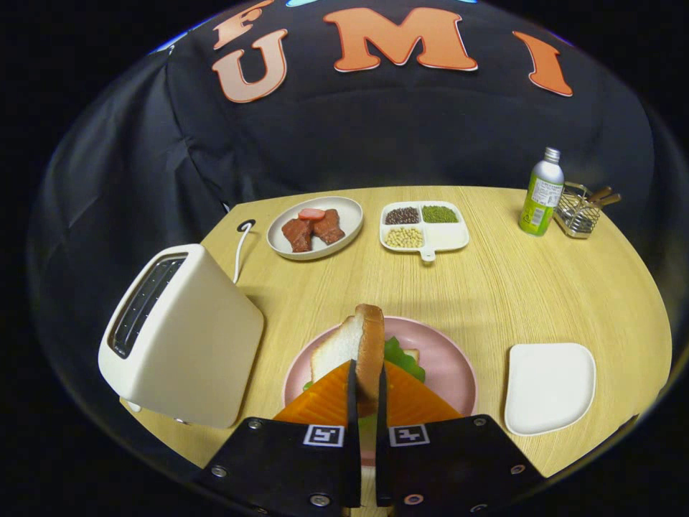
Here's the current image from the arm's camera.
the surface at (268, 347) camera distance = 29.0 cm
the surface at (238, 309) camera distance = 25.8 cm
the surface at (186, 320) camera distance = 17.6 cm
the surface at (460, 375) camera distance = 19.4 cm
